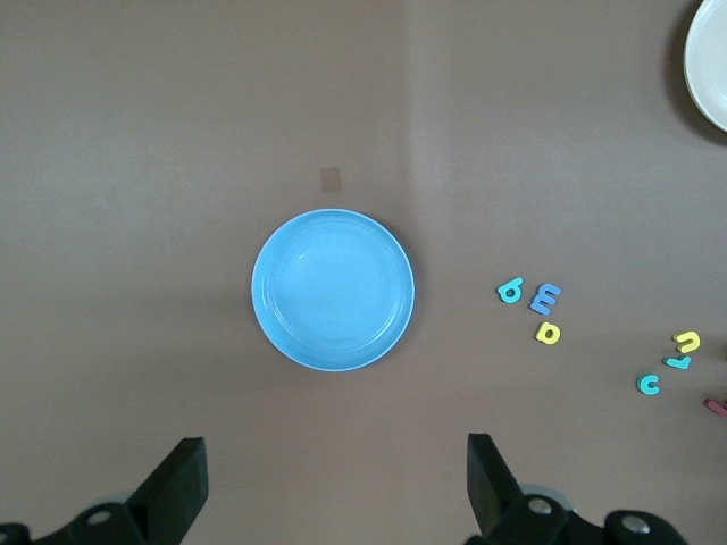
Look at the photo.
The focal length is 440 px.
Question: Camera-to-blue plate at (333, 291) range? Measure in mm.
Answer: 549 millimeters

Question: Compute the depth of the surface at (354, 49) in camera coordinates. Measure in mm.
Answer: 520 millimeters

Question: Say the depth of the surface at (46, 179). Measure in mm.
Answer: 561 millimeters

Question: Could you estimate how far the surface at (512, 102) is from the camera? Measure in mm.
Answer: 515 millimeters

